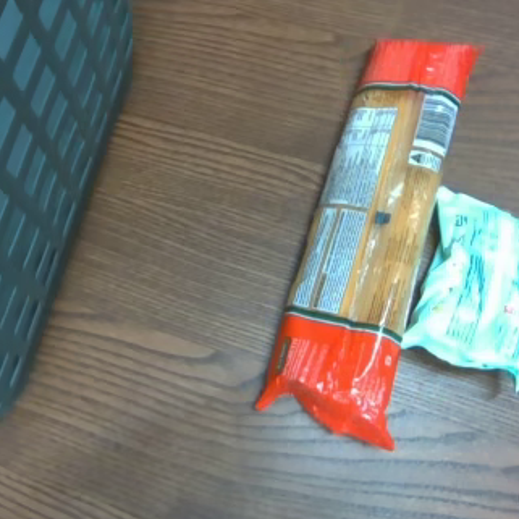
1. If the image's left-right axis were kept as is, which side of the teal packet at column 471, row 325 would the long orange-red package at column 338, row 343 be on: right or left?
Left
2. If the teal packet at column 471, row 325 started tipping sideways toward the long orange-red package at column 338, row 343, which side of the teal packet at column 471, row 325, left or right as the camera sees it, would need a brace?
Left
